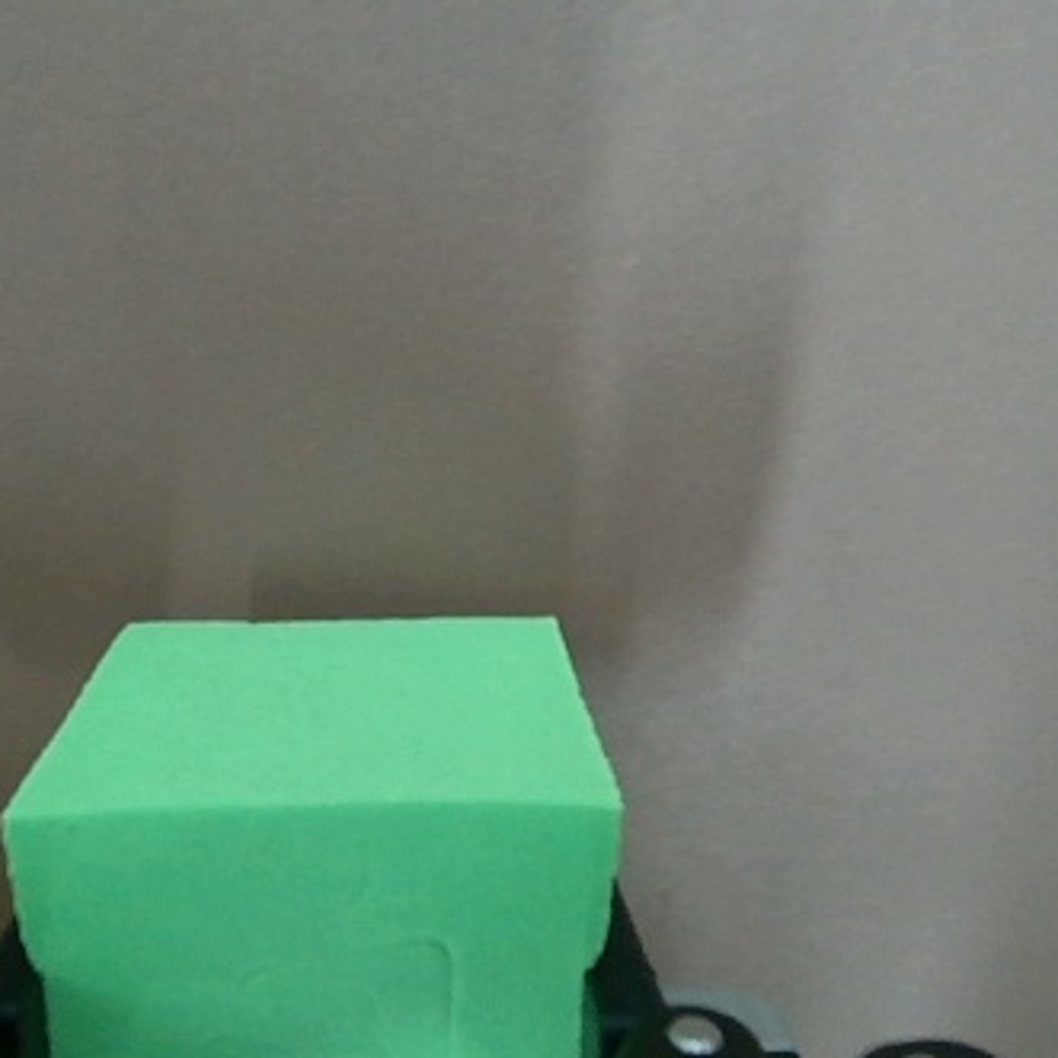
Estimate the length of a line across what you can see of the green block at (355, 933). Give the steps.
Actual size ~ 5.7 cm
Edges: (23, 933), (602, 933)
Apparent size = 602 - 23 = 579 px
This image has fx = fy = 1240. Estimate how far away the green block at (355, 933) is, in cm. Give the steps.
Depth = focal length * actual size / apparent size = 1240 * 5.7 / 579 = 12.2 cm
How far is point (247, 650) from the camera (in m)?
0.157
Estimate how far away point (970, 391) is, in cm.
17.6
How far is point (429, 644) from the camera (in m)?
0.160
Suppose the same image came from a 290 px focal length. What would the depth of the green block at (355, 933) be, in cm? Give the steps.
Depth = focal length * actual size / apparent size = 290 * 5.7 / 579 = 2.9 cm
